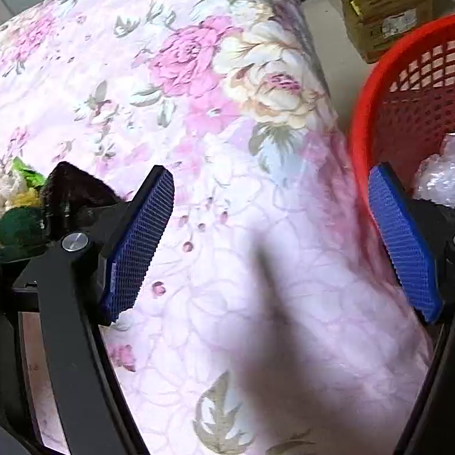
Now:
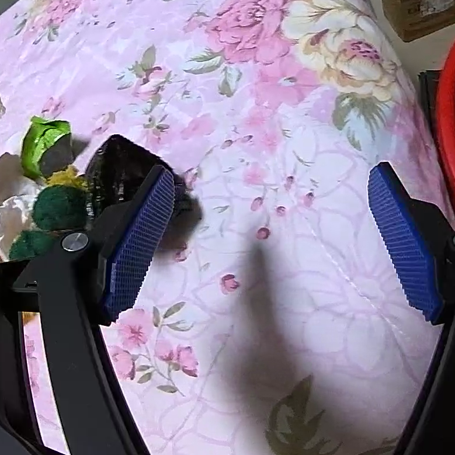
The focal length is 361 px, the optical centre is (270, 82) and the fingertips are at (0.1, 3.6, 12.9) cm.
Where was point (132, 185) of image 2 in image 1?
[78, 204]
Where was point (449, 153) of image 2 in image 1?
[360, 175]
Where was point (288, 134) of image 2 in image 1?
[209, 159]
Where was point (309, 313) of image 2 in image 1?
[222, 316]
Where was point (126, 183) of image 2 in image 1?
[72, 203]
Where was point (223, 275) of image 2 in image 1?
[153, 283]
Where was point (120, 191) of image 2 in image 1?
[66, 209]
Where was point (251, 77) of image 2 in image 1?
[184, 109]
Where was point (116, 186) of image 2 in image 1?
[63, 205]
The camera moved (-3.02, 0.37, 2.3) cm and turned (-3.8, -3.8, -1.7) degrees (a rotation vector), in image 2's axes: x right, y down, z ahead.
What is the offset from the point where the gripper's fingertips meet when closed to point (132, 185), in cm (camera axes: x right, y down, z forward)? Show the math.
In image 1: (78, 204)
Lens distortion: too large to triangulate
Depth ≈ 14.9 cm
Right of the camera ≈ -6.2 cm
Down from the camera ≈ 4.6 cm
From the fingertips = (right, down, depth) − fingertips = (-6.2, 4.6, 14.9) − (0.1, 3.6, 12.9) = (-6.3, 1.0, 2.0) cm
If I closed now, would that point be between the fingertips? no
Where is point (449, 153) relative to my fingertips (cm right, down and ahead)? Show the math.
In image 1: (360, 175)
Lens distortion: too large to triangulate
Depth ≈ 16.1 cm
Right of the camera ≈ 8.9 cm
Down from the camera ≈ 3.5 cm
From the fingertips = (right, down, depth) − fingertips = (8.9, 3.5, 16.1) − (0.1, 3.6, 12.9) = (8.8, -0.1, 3.2) cm
If I closed now, would that point be between the fingertips? no
